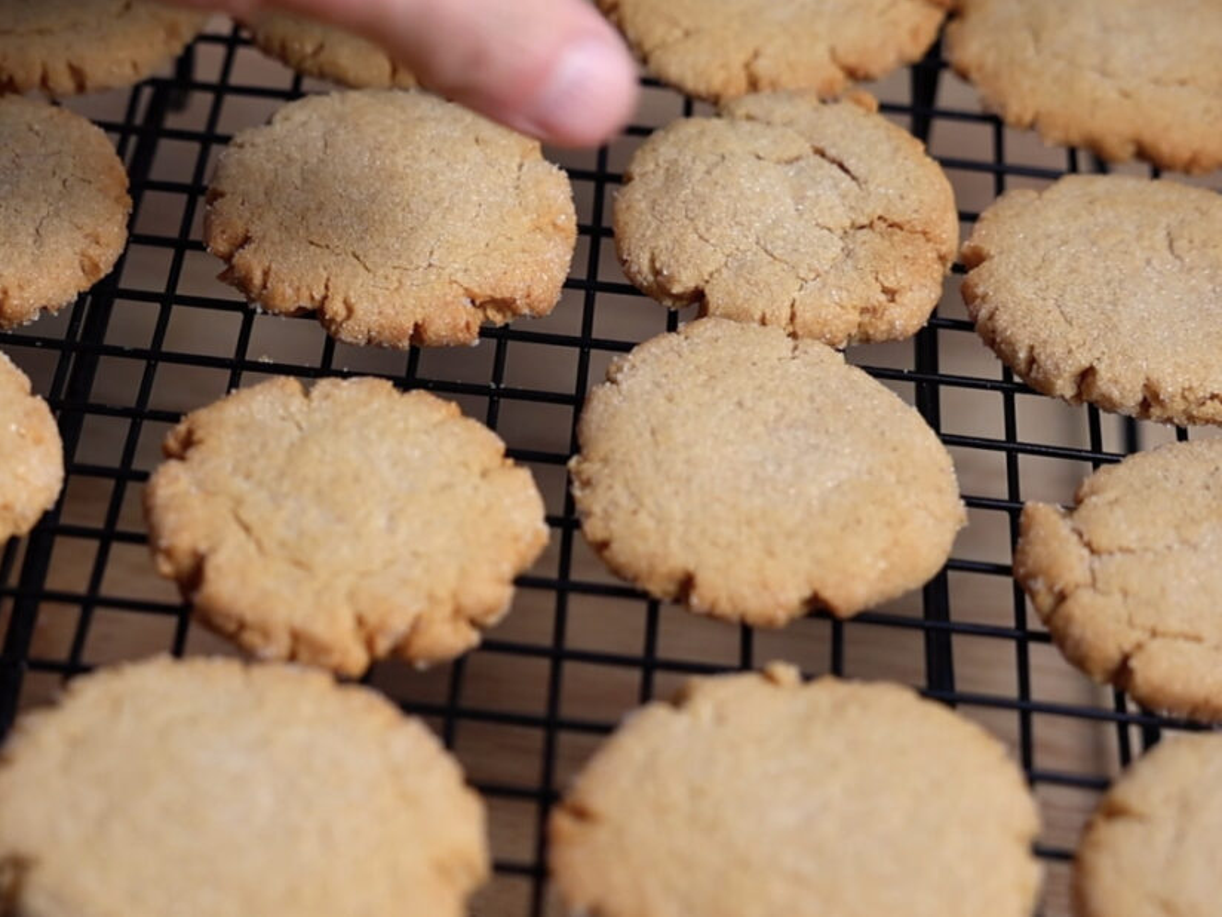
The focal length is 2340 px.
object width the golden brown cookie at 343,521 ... 6.2 cm
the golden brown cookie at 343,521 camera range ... 36.0 cm
